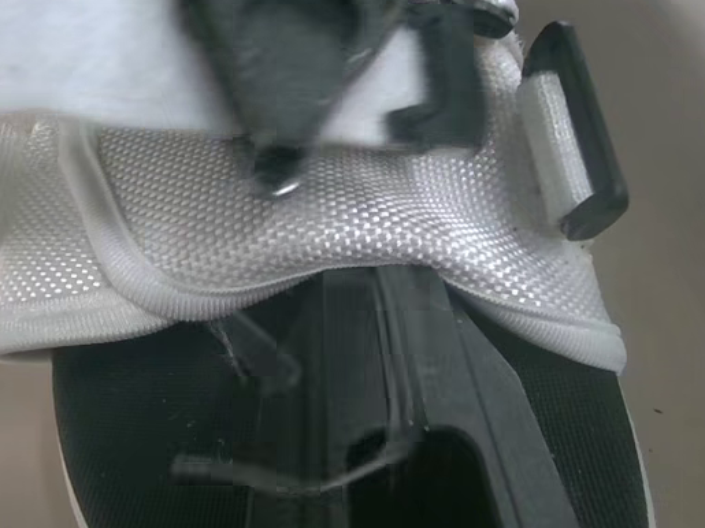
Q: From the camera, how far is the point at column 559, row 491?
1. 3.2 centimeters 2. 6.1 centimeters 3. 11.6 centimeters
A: 2
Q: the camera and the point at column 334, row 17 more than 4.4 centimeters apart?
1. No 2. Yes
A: 2
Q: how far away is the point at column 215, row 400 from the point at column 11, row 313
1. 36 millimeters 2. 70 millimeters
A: 1
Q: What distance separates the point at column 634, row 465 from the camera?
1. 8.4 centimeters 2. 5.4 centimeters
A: 1
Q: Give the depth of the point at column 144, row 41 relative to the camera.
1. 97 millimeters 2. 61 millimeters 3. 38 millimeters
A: 2
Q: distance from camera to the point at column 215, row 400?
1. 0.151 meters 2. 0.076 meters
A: 2
